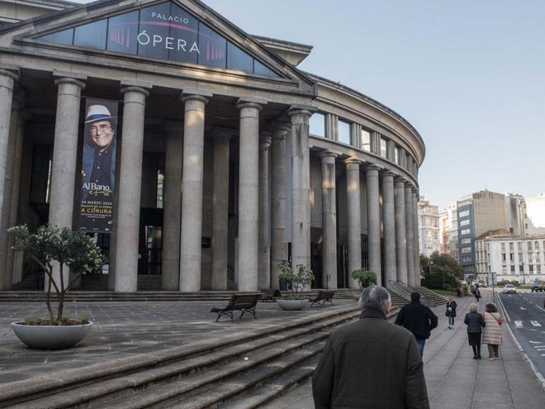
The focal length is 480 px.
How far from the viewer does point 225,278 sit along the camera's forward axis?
101 feet

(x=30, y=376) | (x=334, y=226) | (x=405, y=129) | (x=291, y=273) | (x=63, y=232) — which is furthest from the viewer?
(x=405, y=129)

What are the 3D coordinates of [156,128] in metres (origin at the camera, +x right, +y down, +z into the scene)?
(-8.08, -5.30, 33.10)

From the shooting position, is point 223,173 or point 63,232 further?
point 223,173

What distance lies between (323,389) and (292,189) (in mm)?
24748

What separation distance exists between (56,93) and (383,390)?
93.4 ft

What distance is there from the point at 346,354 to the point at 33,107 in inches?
1209

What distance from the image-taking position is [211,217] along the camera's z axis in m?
33.5

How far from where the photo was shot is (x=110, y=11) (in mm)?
25330

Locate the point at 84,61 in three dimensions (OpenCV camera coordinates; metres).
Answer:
(-9.73, -7.40, 24.59)

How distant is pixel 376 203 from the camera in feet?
138

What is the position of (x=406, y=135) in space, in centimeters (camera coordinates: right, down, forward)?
(1390, -710, 4927)

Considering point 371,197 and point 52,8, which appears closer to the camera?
point 52,8

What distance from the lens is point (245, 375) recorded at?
28.7 ft

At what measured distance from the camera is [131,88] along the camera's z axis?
998 inches

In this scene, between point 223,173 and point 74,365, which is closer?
point 74,365

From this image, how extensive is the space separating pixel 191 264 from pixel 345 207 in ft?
77.5

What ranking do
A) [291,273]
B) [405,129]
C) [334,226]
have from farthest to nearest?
[405,129], [334,226], [291,273]

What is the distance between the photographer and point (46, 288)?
25.1 m

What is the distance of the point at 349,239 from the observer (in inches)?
1540

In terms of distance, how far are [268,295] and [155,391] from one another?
1962 centimetres

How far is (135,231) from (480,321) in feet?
56.3

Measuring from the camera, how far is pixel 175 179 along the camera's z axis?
30.4 m
